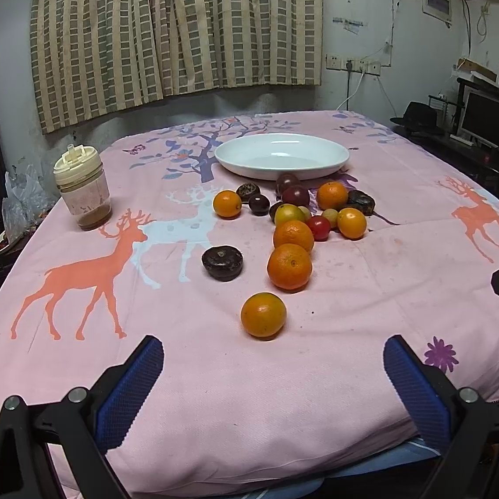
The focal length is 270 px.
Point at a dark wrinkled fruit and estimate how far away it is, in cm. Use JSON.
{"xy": [223, 262], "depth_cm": 26.8}
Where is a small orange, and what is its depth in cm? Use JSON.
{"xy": [289, 269], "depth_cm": 24.7}
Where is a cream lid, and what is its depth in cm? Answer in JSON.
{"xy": [80, 162], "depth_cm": 29.3}
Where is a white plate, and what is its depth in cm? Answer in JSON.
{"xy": [265, 156], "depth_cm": 53.0}
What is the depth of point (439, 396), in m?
0.064
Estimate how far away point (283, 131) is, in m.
0.697
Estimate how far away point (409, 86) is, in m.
1.224
